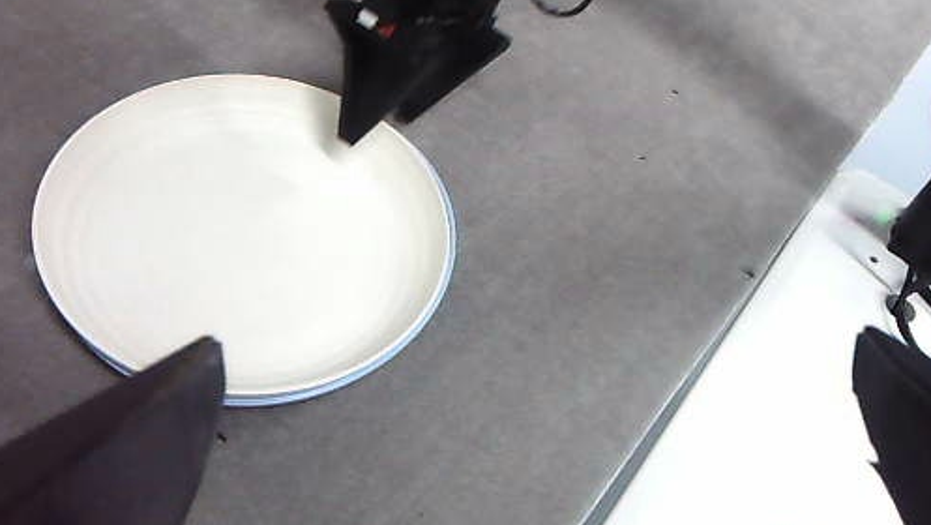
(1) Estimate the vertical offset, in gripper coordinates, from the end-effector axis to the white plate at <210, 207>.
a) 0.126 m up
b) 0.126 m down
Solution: b) 0.126 m down
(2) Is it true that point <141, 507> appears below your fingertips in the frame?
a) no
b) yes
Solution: b) yes
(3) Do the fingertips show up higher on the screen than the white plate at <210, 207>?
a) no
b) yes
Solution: a) no
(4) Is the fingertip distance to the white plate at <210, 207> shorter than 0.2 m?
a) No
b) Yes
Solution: a) No
